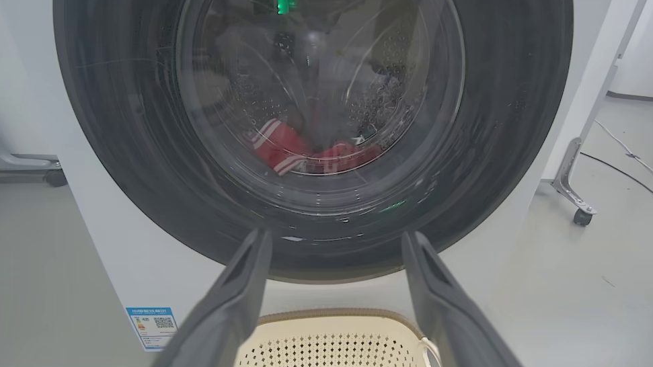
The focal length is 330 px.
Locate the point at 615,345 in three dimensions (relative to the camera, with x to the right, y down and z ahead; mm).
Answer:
(583, 326, 583)

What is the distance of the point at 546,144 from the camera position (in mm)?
385

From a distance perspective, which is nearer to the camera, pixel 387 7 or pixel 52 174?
pixel 387 7

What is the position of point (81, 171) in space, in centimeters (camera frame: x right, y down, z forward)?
(-26.3, -1.2, 35.7)

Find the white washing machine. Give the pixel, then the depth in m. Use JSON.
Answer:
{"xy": [115, 247], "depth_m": 0.410}

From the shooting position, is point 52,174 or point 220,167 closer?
point 220,167

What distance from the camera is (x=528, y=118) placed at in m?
0.325

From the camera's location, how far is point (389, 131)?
0.421 m

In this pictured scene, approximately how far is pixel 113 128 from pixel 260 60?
0.168 metres

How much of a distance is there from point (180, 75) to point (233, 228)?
16.9 centimetres

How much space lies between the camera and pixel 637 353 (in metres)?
0.566

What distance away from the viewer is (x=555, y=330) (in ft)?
2.013

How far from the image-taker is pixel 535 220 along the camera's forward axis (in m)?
0.971

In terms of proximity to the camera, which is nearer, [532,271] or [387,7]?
[387,7]

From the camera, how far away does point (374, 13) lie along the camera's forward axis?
346 mm

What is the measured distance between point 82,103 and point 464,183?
0.378m

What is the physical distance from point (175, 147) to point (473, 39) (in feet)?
1.033

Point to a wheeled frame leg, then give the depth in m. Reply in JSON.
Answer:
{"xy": [575, 199], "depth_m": 0.983}

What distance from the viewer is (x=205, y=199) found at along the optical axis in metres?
0.362
